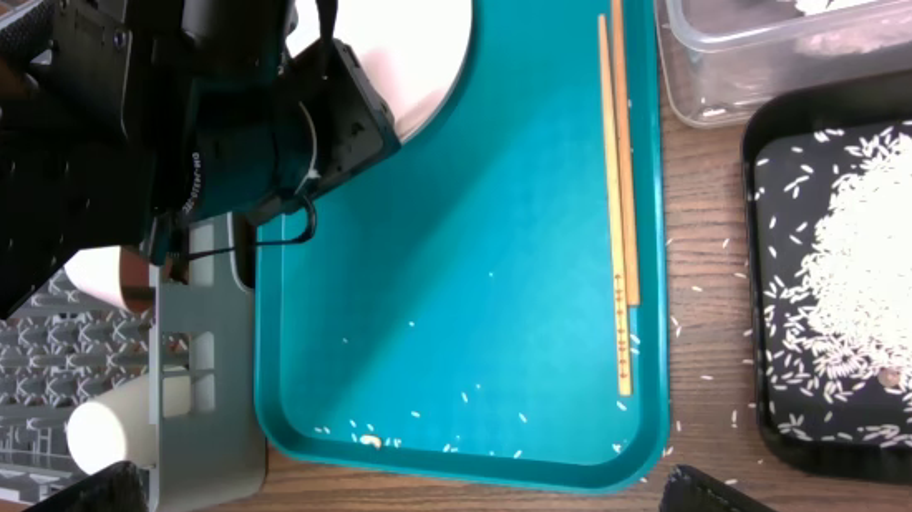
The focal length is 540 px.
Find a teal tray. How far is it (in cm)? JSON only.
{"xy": [435, 312], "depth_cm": 38.4}
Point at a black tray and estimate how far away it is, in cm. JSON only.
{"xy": [871, 100], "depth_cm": 26.4}
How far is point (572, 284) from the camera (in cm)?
34.1
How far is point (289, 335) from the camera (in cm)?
44.2
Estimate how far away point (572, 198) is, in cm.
34.5
